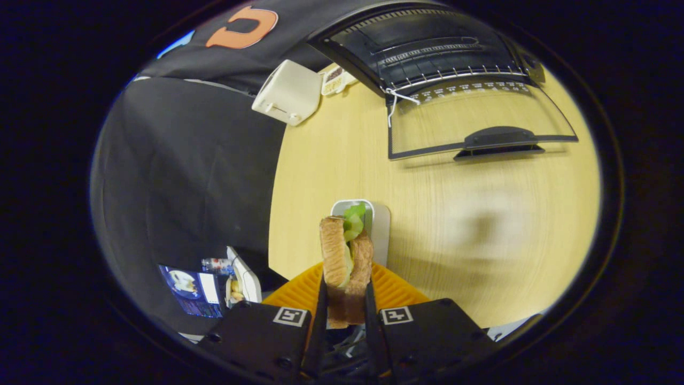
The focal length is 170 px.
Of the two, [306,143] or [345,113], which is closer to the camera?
[345,113]

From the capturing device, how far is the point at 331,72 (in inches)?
14.39

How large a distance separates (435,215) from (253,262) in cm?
118.0

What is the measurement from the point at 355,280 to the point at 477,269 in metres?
0.132

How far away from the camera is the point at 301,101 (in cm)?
33.5

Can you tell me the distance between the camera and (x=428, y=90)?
7.69 inches

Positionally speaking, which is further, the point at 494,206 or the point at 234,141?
the point at 234,141

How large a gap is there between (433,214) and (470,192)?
0.052 metres

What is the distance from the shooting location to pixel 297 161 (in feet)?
1.325

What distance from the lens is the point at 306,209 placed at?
12.92 inches

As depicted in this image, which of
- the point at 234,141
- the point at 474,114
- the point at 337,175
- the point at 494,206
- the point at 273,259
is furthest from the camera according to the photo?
the point at 234,141

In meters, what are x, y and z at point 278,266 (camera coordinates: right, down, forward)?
(-0.161, 0.190, 0.348)

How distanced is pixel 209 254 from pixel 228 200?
0.468 m

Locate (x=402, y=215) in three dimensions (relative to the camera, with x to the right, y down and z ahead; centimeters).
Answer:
(6.7, 2.8, 19.9)

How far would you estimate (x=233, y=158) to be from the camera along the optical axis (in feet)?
2.284

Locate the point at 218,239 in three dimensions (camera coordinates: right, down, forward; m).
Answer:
(-0.767, 0.302, 0.782)

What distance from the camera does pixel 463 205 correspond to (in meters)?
0.153

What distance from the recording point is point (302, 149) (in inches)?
15.93

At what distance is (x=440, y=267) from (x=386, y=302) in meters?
0.109

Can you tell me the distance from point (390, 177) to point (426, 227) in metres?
0.091

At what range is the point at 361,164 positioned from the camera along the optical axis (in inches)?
10.47

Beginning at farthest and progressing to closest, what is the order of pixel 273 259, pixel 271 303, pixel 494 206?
pixel 273 259, pixel 494 206, pixel 271 303

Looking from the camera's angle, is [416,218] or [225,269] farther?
[225,269]
